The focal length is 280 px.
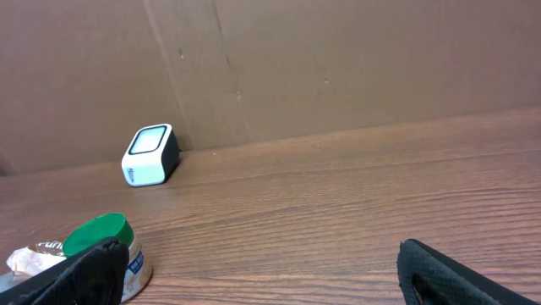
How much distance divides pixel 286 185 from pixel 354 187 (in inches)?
4.27

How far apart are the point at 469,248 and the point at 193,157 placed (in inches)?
21.33

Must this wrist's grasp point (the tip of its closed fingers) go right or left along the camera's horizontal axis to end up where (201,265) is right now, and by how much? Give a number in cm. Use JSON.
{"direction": "left", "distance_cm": 8.2}

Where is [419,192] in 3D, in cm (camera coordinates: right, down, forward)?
(20.8, 5.7, 37.4)

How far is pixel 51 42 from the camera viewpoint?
0.621 meters

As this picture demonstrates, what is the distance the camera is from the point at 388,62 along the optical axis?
536 mm

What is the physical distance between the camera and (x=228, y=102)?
0.621m

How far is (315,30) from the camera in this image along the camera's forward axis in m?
0.531

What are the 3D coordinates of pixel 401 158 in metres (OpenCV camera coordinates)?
(0.226, 0.011, 0.461)

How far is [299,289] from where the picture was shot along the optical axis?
283mm

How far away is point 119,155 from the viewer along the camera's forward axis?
2.413ft

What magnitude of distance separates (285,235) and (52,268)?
30.7cm

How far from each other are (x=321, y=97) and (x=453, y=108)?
26.8cm

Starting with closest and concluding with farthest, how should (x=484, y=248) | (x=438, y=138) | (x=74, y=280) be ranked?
(x=74, y=280), (x=484, y=248), (x=438, y=138)

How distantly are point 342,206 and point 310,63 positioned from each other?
31.1cm

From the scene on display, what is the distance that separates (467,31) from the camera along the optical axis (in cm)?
49.5

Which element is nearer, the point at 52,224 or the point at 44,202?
the point at 52,224

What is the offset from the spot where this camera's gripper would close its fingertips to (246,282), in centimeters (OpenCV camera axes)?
(-2.4, 11.1, 20.9)

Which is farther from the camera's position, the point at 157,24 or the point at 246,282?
the point at 157,24

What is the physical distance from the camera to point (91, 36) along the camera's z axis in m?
0.599

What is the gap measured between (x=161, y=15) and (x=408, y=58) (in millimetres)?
503

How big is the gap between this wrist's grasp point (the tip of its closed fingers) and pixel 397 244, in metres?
0.266

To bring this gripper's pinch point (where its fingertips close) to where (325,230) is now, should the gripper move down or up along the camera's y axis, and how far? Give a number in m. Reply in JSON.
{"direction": "down", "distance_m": 0.065}

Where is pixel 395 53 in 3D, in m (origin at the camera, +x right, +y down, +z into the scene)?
(0.246, -0.189, 0.528)

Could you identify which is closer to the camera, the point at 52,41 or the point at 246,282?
the point at 246,282

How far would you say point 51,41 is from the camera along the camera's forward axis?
2.030 feet

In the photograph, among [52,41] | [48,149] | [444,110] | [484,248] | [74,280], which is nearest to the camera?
[74,280]
